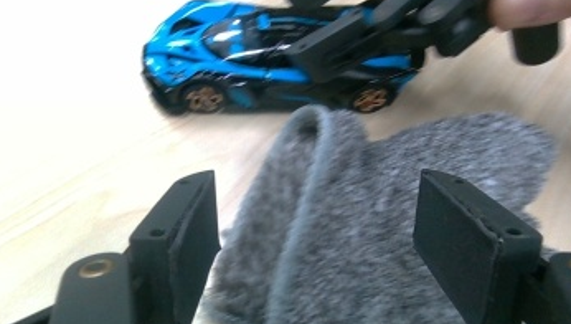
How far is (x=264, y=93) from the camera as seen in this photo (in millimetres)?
185

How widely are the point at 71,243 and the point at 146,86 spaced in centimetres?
9.1

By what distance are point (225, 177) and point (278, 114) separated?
4.9 centimetres

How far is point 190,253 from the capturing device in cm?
7.7

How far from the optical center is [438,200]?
8.8cm

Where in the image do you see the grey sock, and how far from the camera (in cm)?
[393,248], 14.0 cm

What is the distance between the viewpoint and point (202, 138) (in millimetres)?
182

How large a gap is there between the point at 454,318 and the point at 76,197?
0.159 m

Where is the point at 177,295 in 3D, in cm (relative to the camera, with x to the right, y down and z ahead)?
(-2.1, 2.6, 6.9)

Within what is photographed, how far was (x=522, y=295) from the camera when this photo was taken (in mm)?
65

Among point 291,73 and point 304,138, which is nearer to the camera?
point 304,138

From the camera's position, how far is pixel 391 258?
0.137 meters

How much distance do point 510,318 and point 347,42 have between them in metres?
0.126

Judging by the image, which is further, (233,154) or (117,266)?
(233,154)

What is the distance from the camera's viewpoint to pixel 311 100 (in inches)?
7.57

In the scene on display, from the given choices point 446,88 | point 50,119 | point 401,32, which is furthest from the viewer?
point 446,88

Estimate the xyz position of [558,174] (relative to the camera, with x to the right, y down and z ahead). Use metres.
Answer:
(0.157, 0.007, 0.206)

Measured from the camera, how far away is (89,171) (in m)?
0.163
